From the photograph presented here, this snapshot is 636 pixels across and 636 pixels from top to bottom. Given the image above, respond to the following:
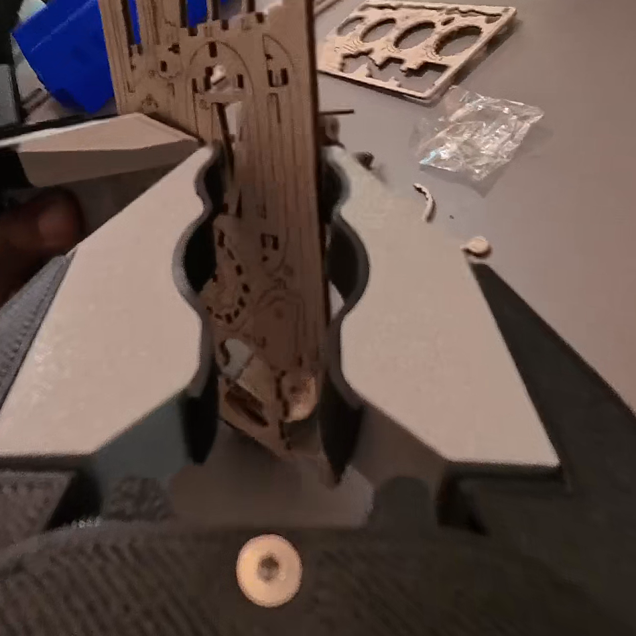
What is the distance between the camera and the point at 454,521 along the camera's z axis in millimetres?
74

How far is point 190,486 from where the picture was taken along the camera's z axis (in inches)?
10.74

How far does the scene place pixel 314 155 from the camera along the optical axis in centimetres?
12.7

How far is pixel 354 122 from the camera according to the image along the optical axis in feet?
1.183

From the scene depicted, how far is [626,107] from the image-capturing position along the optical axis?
26.5 centimetres

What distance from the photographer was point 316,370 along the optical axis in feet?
0.542

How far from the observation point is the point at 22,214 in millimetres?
189

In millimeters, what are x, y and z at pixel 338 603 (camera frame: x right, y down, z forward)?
(1, 24, 55)

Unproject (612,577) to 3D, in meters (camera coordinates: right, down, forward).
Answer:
(0.028, 0.024, 0.063)

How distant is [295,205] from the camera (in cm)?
13.8

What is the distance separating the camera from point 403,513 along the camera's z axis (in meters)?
0.065
